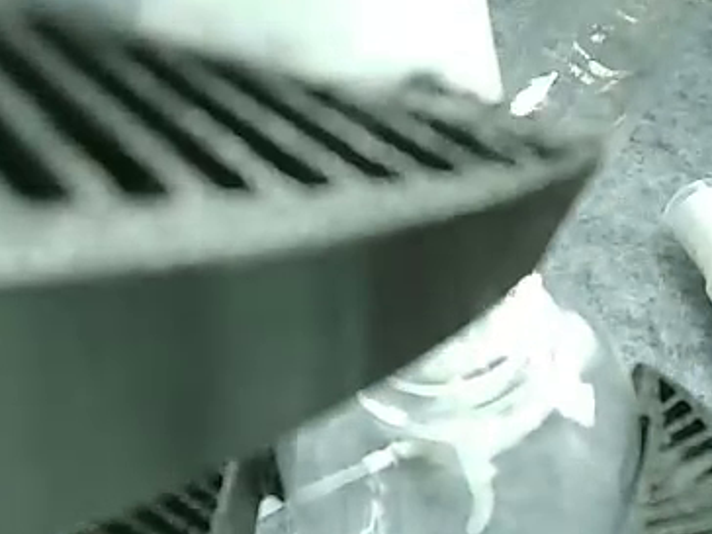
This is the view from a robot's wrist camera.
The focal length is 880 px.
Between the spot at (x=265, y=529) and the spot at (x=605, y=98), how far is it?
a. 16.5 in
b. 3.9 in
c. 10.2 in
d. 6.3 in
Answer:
d
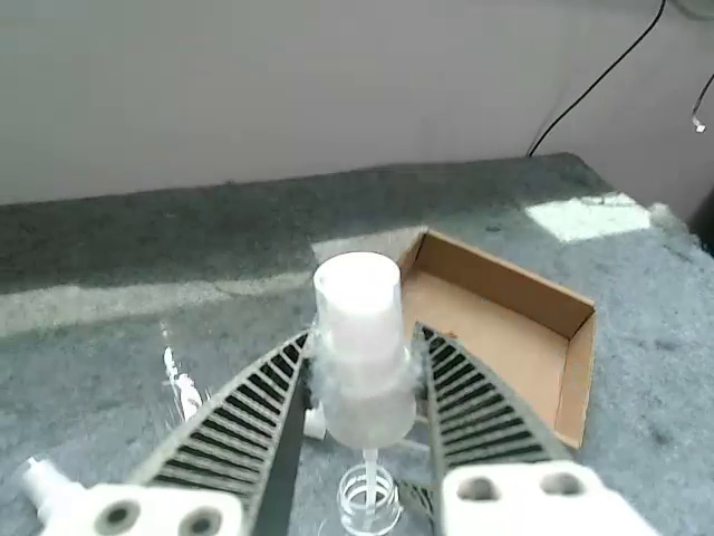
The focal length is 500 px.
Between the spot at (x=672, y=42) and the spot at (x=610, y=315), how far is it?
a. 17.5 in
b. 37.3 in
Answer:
a
